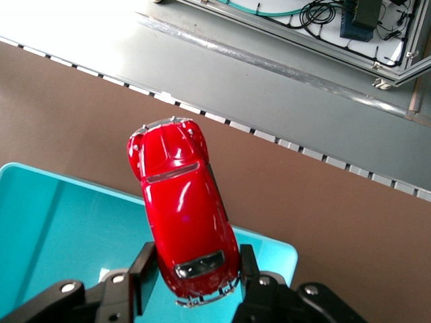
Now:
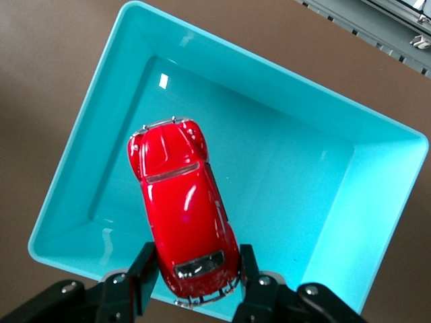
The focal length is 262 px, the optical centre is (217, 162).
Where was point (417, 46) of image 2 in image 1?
[379, 87]
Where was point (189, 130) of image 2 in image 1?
moved
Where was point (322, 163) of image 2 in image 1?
hidden
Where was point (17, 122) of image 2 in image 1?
out of view
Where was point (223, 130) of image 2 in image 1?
[132, 236]
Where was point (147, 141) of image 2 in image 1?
moved
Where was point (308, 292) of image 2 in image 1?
on the gripper
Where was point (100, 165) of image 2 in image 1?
[12, 284]
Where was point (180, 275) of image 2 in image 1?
moved
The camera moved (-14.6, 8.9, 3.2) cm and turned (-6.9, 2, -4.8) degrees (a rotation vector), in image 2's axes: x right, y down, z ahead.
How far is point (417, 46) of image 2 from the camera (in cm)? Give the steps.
Same point in image 1: (379, 87)
Lens distortion: small
With the camera's turn undone = (379, 87) rotated by (6.9, -2, 4.8) degrees = (380, 68)
Parallax in x = 380 - 417 = -37 px
Pixels from centre = 380 - 217 = 163 px
Depth = (focal length × move right - pixels from centre × move ahead) / parallax = (262 × (-14.6) - 163 × 3.2) / (-37) = (-3825.2 - 521.6) / (-37) = -4346.8 / (-37) = 117.5 cm
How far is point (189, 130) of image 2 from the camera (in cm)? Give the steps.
Same point in image 1: it moved, so can't triangulate
Depth ≈ 14.8 cm
